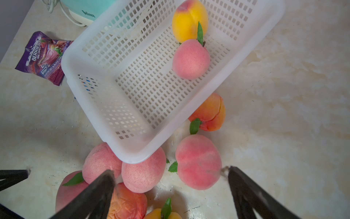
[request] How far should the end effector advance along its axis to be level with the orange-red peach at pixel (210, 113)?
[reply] 12.2 centimetres along the approach axis.
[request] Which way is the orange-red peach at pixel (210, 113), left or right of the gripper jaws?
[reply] Confirmed: right.
